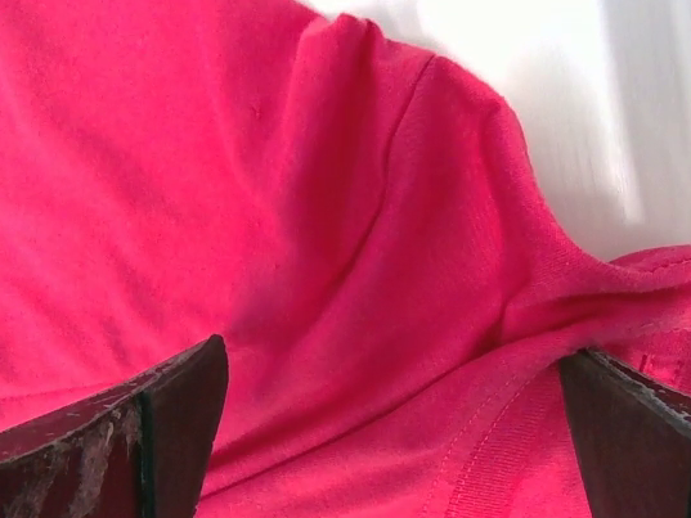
### is the spot at pixel (52, 422) nearer to camera compared to the spot at (505, 476)
Yes or no?
yes

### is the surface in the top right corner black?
No, the surface in the top right corner is white.

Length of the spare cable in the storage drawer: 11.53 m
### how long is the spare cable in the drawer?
11.53 m

### Determine the distance from the spot at pixel (674, 393) to the spot at (505, 476). Report lengths in centimetres.
That's roughly 6.0 cm.

### How far does the spot at pixel (243, 424) lie from the point of view of this shot (centimetres)?
It's 16.1 cm away.

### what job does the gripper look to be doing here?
Handling or folding fabric

### Less than 20 cm between the lens and the spot at pixel (349, 212)? Yes or no?
yes

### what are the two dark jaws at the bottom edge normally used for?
They're normally used to grip and hold things.

